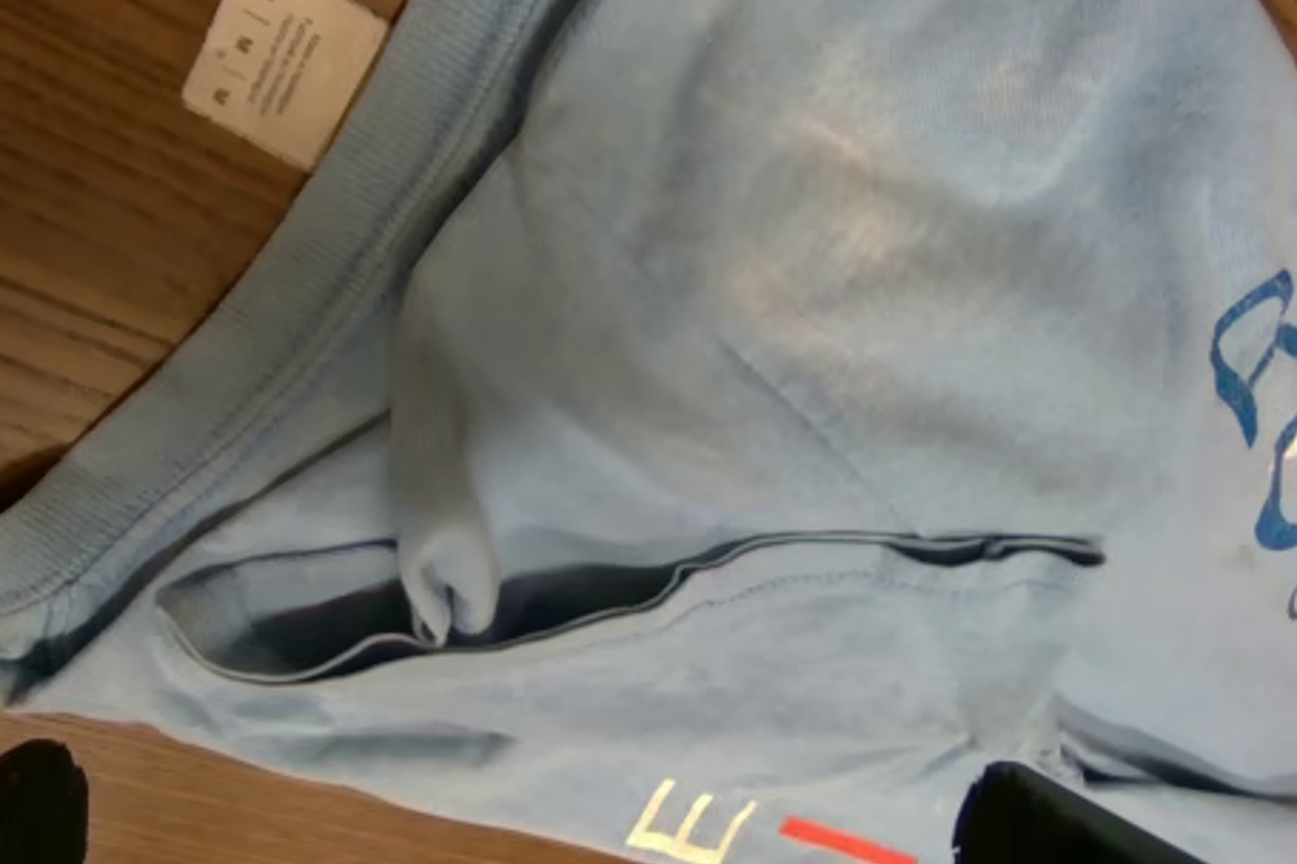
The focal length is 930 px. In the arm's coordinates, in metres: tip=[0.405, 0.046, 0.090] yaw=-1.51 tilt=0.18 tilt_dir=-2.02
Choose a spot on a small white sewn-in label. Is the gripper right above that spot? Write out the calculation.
Small white sewn-in label: at (292, 41)
Where the gripper would land: (447, 388)
Offset right in the picture ≈ -0.021 m
Offset up in the picture ≈ 0.060 m
Picture right, in the arm's axes = (cos(yaw), sin(yaw)) = (cos(-1.51), sin(-1.51)) = (0.061, -0.998)
Picture up, in the arm's axes = (-sin(yaw), cos(yaw)) = (0.998, 0.061)
Move = offset right × picture right + offset up × picture up = -0.021 × (0.061, -0.998) + 0.060 × (0.998, 0.061) = (0.059, 0.025) m
Goal = tip + move = (0.405, 0.046) + (0.059, 0.025) = (0.464, 0.071) m
Distance to move = √(0.059² + 0.025²) = 0.064 m
Lined up (within 0.02 m)? 0.064 ≥ 0.02, so no
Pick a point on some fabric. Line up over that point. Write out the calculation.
Fabric: at (782, 437)
Where the gripper would land: (447, 388)
Offset right in the picture ≈ 0.066 m
Offset up in the picture ≈ -0.012 m
Picture right, in the arm's axes = (cos(yaw), sin(yaw)) = (cos(-1.51), sin(-1.51)) = (0.061, -0.998)
Picture up, in the arm's axes = (-sin(yaw), cos(yaw)) = (0.998, 0.061)
Move = offset right × picture right + offset up × picture up = 0.066 × (0.061, -0.998) + (-0.012) × (0.998, 0.061) = (-0.008, -0.067) m
Goal = tip + move = (0.405, 0.046) + (-0.008, -0.067) = (0.397, -0.021) m
Distance to move = √((-0.008)² + (-0.067)²) = 0.067 m
Lined up already (within 0.02 m)? 0.067 ≥ 0.02, so no
